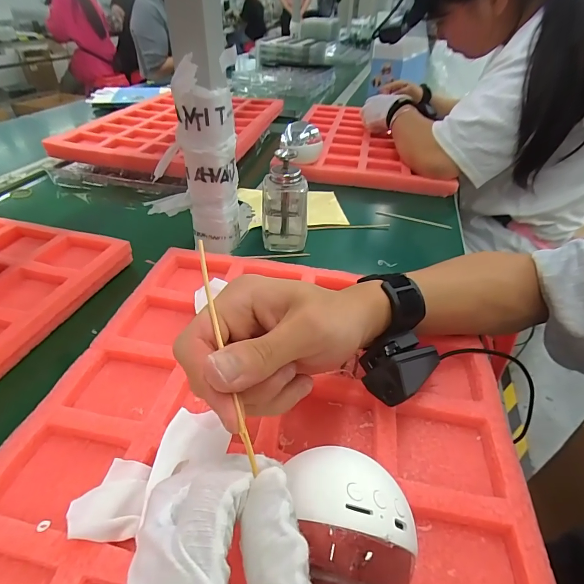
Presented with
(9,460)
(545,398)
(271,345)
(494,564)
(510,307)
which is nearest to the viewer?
(271,345)

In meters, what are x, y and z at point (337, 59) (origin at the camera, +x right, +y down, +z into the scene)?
(0.251, -1.272, 1.970)

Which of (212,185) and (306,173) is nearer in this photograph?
(212,185)

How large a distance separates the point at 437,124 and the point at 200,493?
0.662 metres

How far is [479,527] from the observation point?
21.6 cm

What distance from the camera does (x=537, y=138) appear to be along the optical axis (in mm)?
593

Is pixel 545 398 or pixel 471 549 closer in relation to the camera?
pixel 471 549

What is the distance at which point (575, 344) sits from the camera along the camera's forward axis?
308mm

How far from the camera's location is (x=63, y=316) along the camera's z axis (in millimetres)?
360

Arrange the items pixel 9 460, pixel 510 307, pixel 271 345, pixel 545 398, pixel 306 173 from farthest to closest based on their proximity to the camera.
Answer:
pixel 545 398
pixel 306 173
pixel 510 307
pixel 9 460
pixel 271 345

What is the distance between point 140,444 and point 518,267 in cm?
34.5

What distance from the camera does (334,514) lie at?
0.153 m

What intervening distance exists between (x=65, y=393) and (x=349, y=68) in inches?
87.00

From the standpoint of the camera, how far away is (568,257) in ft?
1.047

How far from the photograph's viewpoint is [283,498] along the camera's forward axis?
0.465ft

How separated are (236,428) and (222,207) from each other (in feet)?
1.018

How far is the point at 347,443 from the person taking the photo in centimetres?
25.6

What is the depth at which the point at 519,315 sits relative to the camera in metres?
0.322

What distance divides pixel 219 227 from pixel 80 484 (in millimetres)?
291

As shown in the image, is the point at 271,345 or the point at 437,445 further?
the point at 437,445

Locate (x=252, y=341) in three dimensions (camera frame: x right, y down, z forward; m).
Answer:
(-0.019, 0.024, 0.173)

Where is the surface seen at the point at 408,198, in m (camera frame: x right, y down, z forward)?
(0.204, -0.163, 0.628)

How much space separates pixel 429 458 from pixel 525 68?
2.007ft
